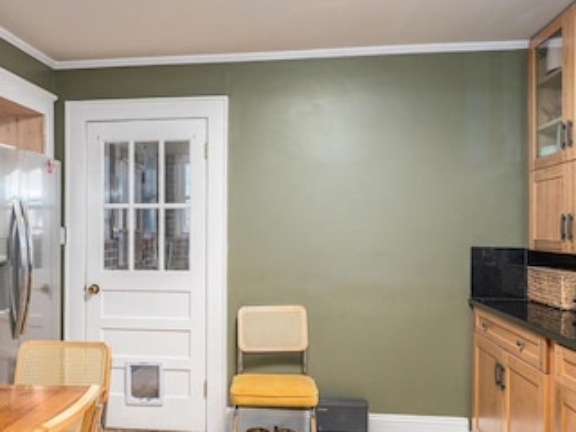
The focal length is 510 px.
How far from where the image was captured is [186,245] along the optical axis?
3342mm

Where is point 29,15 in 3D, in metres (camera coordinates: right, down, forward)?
(-1.39, -1.07, 2.58)

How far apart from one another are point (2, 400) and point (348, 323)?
2.14 metres

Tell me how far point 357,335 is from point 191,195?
1.41m

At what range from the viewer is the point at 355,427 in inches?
122

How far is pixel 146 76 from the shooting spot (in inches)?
133

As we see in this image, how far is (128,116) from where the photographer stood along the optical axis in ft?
11.0

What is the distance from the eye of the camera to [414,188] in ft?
11.0

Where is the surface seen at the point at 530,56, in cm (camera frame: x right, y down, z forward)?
(141, -95, 329)

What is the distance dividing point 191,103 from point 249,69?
17.4 inches

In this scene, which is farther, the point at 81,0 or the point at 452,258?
the point at 452,258

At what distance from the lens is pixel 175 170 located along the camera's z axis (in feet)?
11.0

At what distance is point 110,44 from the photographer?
3.05m

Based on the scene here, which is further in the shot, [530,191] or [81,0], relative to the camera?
[530,191]

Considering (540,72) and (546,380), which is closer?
(546,380)

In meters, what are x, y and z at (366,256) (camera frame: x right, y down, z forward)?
(0.47, 0.26, 3.35)

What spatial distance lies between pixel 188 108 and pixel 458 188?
1798 millimetres

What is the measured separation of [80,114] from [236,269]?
4.95 ft

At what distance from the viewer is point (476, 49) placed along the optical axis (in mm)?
3357

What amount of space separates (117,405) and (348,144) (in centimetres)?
233

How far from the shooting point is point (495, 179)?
11.0 ft
